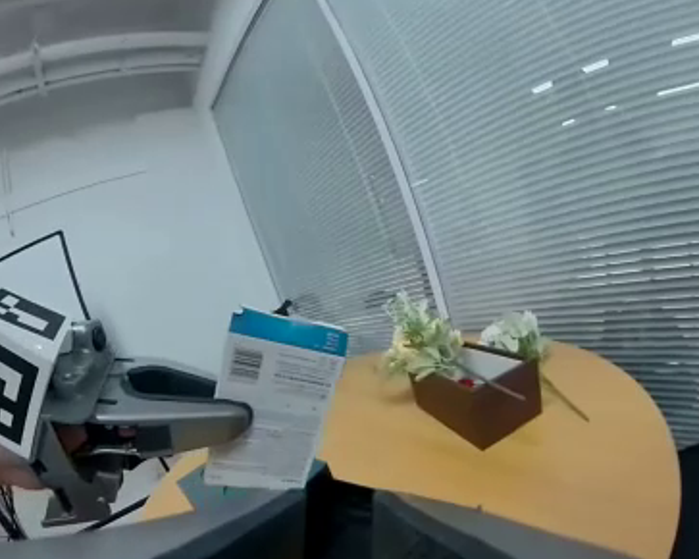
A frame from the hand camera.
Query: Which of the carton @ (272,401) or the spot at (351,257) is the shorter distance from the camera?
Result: The carton @ (272,401).
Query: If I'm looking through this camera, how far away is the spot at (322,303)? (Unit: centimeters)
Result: 143.2 cm.
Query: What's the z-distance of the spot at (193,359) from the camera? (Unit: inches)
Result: 58.6 in.
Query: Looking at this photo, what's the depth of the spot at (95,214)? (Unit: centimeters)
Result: 140.0 cm.
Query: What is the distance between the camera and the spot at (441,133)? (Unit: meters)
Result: 0.795 m.
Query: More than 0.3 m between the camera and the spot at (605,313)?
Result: Yes.
